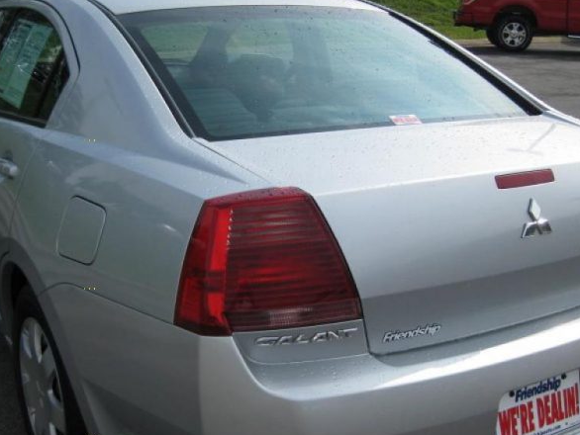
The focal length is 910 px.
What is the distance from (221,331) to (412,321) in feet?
1.61

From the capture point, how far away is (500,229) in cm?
237

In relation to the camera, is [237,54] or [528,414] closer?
[528,414]

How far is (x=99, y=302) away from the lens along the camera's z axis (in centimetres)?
247

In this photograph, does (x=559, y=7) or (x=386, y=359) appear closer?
(x=386, y=359)

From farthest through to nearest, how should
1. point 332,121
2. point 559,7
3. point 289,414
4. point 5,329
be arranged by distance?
point 559,7, point 5,329, point 332,121, point 289,414

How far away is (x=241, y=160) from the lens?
2421 millimetres

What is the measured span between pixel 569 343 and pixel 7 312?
6.46ft

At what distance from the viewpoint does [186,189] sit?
233cm

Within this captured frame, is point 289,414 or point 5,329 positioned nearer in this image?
point 289,414

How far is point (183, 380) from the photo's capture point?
220 cm

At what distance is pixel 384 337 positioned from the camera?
226 centimetres

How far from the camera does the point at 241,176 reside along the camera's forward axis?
7.63ft

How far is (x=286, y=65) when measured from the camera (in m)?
3.11

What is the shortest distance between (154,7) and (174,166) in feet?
3.29

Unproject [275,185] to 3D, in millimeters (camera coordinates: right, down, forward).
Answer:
(-36, -80, 2268)

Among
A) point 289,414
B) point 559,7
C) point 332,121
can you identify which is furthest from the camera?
point 559,7

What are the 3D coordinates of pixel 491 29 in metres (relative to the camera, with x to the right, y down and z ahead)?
(4.08, -3.82, 18.64)

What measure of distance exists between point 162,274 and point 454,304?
750mm

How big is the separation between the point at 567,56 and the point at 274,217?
17.5 m

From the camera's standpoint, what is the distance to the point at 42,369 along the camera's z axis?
2.97 metres

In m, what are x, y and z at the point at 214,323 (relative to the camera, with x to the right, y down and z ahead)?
(-0.18, 0.25, 2.16)

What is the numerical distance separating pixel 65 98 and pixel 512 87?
1.64 metres
